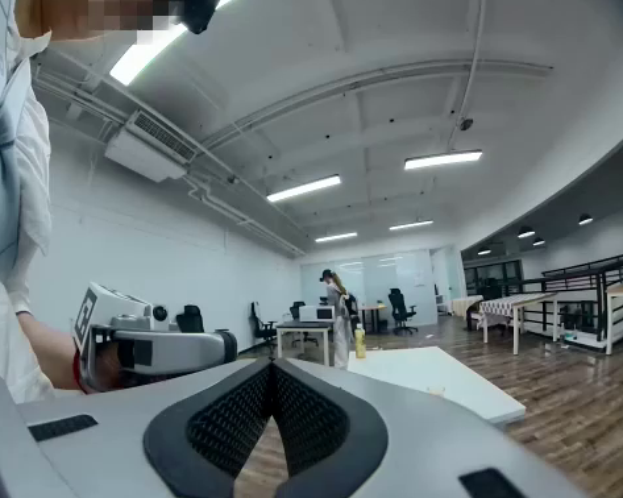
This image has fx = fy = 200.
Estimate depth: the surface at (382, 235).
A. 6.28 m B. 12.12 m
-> A.
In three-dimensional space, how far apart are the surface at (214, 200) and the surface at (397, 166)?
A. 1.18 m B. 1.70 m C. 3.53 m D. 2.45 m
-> C.
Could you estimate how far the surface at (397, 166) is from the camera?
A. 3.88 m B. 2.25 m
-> A.
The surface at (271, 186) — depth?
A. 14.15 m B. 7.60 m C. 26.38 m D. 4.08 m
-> D.
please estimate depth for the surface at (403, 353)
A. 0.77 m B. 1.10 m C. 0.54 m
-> B.
